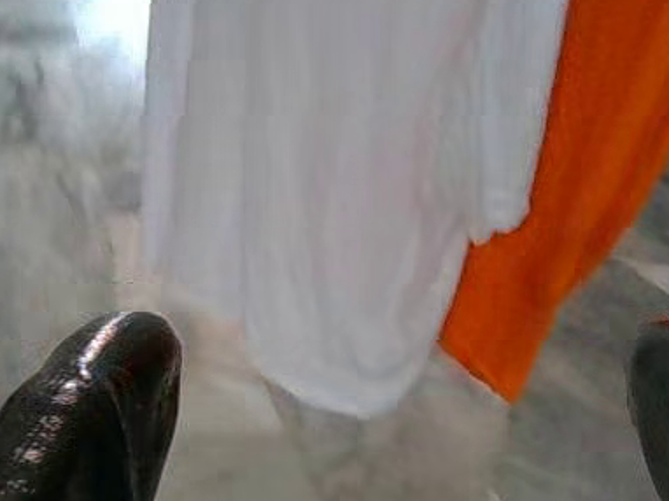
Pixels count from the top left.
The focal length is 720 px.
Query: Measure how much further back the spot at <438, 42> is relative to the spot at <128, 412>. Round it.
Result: 48 cm
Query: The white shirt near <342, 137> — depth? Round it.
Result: 66 cm
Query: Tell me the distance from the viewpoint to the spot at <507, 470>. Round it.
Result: 85 cm
